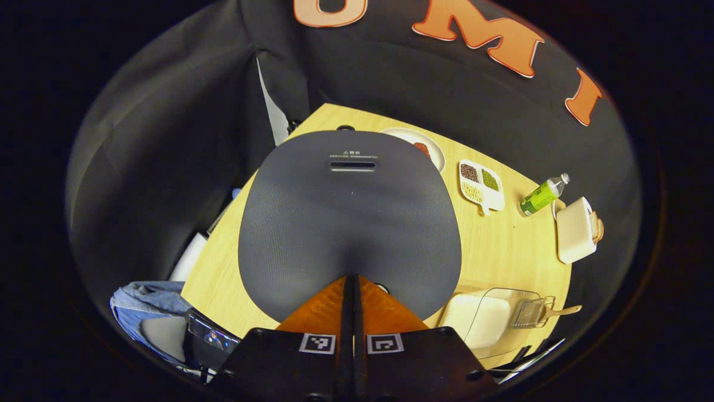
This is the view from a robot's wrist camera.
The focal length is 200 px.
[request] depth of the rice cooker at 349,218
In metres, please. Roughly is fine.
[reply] Somewhere near 0.18 metres.
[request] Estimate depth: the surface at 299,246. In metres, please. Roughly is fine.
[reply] 0.16 metres.
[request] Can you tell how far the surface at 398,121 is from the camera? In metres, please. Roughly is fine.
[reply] It's 0.60 metres away.
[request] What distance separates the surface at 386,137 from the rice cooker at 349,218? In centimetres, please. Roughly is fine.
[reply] It comes to 12 centimetres.
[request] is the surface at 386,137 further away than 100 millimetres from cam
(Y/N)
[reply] Y.
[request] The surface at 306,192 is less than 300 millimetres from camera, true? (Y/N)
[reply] Y.
